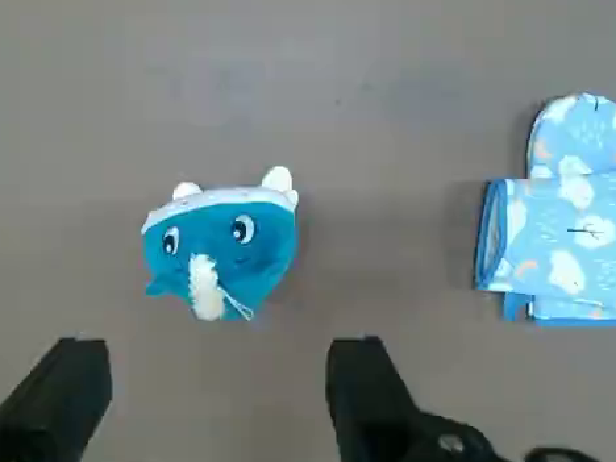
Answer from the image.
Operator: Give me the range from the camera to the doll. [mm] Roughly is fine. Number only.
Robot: 408
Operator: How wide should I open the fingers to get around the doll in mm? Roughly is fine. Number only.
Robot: 138
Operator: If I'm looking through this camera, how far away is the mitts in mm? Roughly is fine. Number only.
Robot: 553
